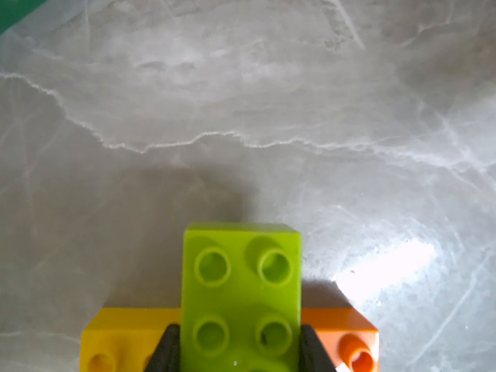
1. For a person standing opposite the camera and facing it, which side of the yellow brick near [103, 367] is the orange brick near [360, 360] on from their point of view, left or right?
Left
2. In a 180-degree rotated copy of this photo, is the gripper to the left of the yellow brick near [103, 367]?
Yes
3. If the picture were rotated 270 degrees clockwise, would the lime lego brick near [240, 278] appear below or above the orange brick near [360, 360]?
Below
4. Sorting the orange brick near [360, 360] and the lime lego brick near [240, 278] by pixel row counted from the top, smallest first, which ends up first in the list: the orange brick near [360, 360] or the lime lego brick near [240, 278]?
The lime lego brick
